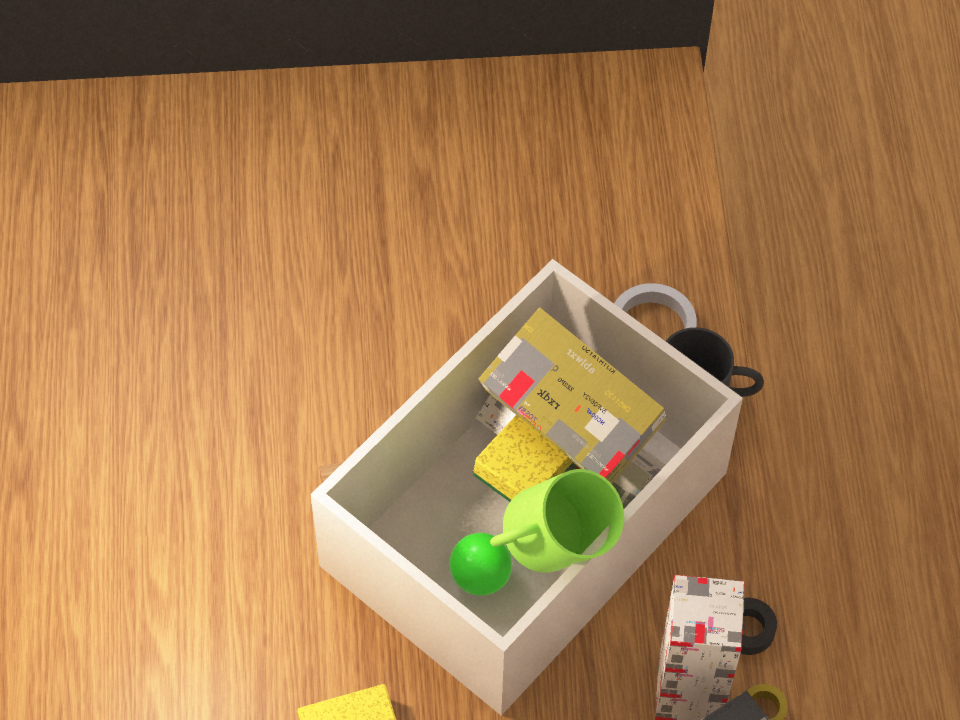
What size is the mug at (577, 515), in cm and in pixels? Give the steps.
Actual size ≈ 12.6 cm
Opposite edges: (507, 546), (619, 498)
Size in pixels = sqrt((619 - 507)^2 + (546 - 498)^2) = 122 px
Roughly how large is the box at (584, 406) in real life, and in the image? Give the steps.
Actual size ≈ 17.5 cm
Opposite edges: (508, 344), (638, 451)
Size in pixels = sqrt((638 - 508)^2 + (451 - 344)^2) = 168 px
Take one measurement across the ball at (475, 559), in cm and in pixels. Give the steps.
Actual size ≈ 6.5 cm
Opposite edges: (458, 542), (502, 586)
Size in pixels = sqrt((502 - 458)^2 + (586 - 542)^2) = 62 px
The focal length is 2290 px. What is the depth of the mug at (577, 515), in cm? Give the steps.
Distance from the camera = focal length * actual size / size in pixels = 2290 * 12.6 / 122 = 236.5 cm
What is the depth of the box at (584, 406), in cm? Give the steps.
Distance from the camera = focal length * actual size / size in pixels = 2290 * 17.5 / 168 = 238.5 cm
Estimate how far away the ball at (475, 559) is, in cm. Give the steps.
Distance from the camera = focal length * actual size / size in pixels = 2290 * 6.5 / 62 = 240.1 cm
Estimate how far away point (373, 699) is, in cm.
235.4
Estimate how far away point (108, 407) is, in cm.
256.9
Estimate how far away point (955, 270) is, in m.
3.71
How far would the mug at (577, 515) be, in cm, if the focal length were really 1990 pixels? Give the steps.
Distance from the camera = focal length * actual size / size in pixels = 1990 * 12.6 / 122 = 205.5 cm
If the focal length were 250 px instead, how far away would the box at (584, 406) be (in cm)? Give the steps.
Distance from the camera = focal length * actual size / size in pixels = 250 * 17.5 / 168 = 26.0 cm
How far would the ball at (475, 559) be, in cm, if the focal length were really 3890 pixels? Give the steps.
Distance from the camera = focal length * actual size / size in pixels = 3890 * 6.5 / 62 = 407.8 cm
